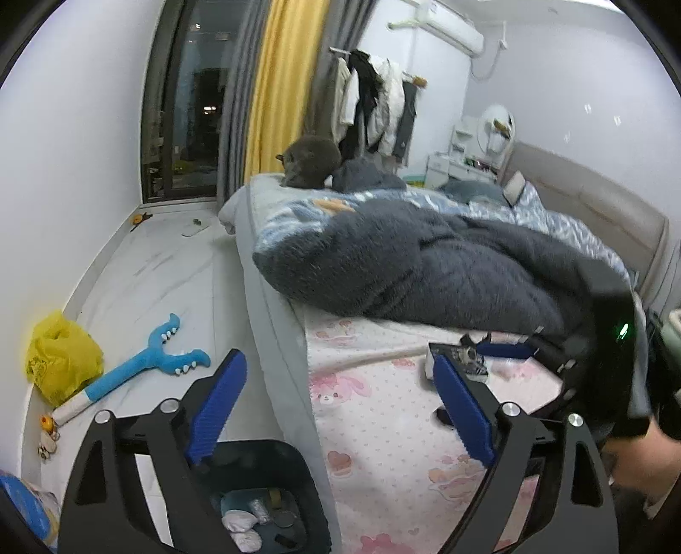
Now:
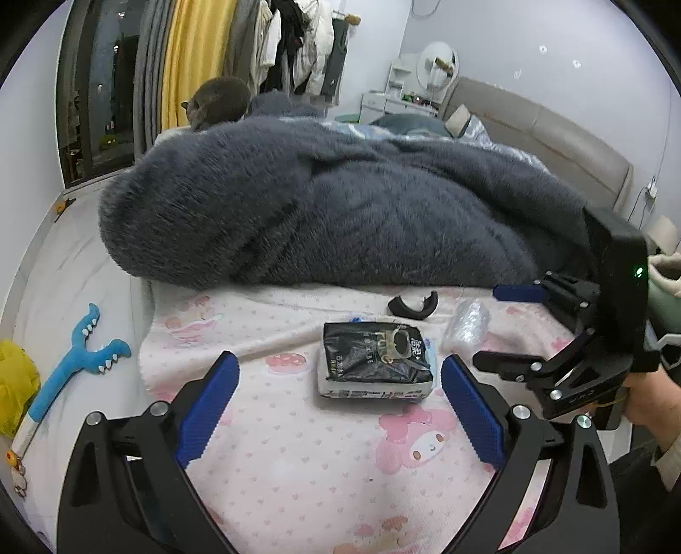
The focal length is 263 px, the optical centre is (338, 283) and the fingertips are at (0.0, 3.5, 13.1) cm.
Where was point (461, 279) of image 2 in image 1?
[507, 327]
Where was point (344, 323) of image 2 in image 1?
[439, 343]
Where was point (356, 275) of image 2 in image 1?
[441, 318]
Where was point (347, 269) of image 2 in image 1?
[437, 314]
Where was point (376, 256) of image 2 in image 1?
[455, 307]
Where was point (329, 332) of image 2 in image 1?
[432, 347]
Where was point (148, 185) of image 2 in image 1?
[334, 244]
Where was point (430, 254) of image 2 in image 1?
[488, 308]
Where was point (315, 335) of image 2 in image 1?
[420, 350]
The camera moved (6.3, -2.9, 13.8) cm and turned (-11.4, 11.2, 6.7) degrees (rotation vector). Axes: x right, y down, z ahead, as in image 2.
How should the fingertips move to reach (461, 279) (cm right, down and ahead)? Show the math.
Same point in image 1: (507, 327)
Lens distortion: too large to triangulate
Depth by eye ≈ 28.8 cm
Right of the camera ≈ 14.5 cm
Down from the camera ≈ -0.4 cm
From the fingertips = (right, down, depth) − fingertips = (14.5, -0.4, 28.8) − (0.0, 3.5, 13.1) = (14.5, -3.9, 15.7) cm
If I closed now, would that point be between the fingertips? no
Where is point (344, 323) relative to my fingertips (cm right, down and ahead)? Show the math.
Same point in image 1: (439, 343)
Lens distortion: too large to triangulate
Depth by eye ≈ 18.8 cm
Right of the camera = (x − centre x) × depth / focal length = (344 − 338) × 18.8 / 263 = 0.4 cm
Down from the camera = (y − centre y) × depth / focal length = (323 − 283) × 18.8 / 263 = 2.9 cm
From the fingertips = (right, down, depth) − fingertips = (0.4, 2.9, 18.8) − (0.0, 3.5, 13.1) = (0.4, -0.6, 5.7) cm
If I closed now, would that point be between the fingertips? no
